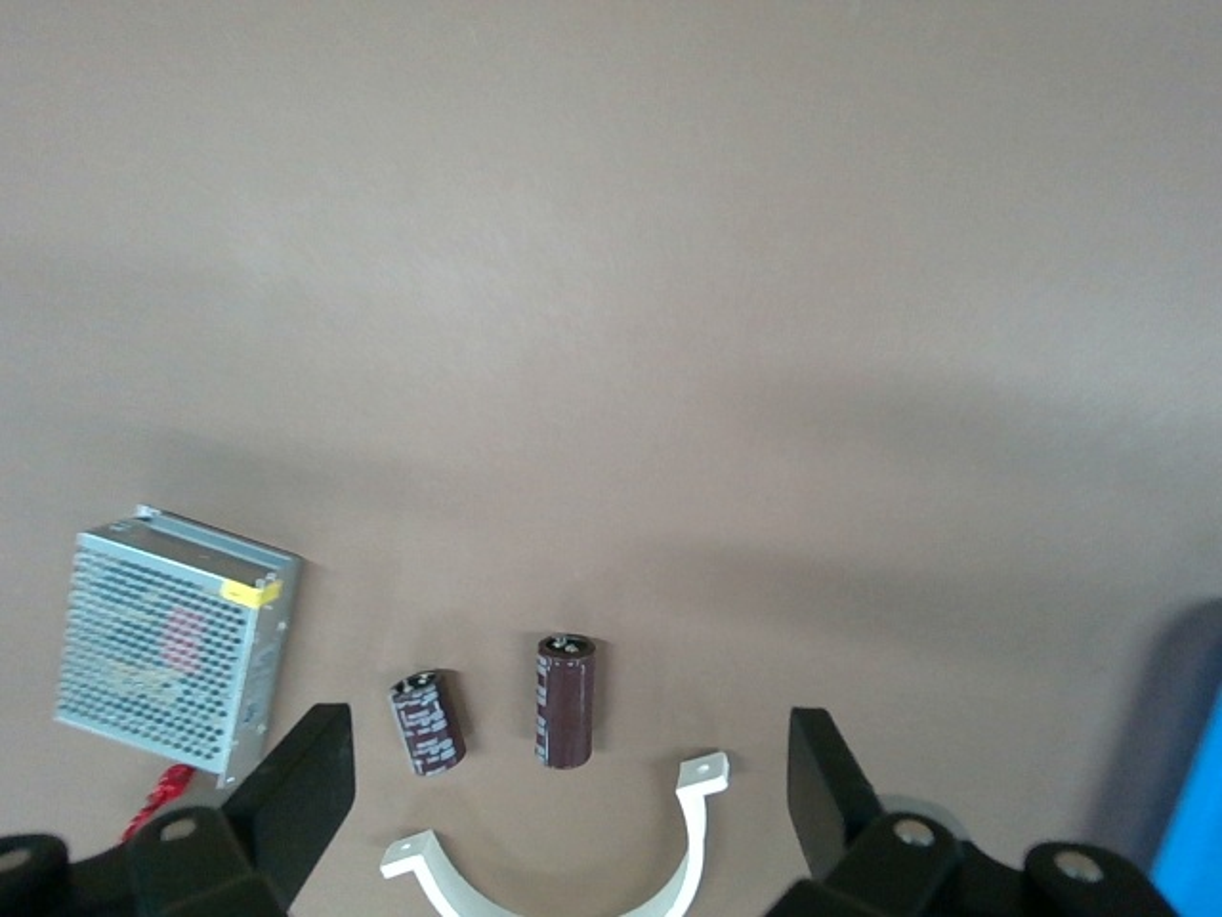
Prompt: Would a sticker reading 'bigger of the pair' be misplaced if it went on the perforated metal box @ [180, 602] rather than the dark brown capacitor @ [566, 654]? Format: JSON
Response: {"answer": "no"}

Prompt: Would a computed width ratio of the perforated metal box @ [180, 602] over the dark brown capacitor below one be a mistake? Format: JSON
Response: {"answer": "yes"}

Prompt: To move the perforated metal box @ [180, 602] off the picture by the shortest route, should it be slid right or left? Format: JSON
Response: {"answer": "left"}

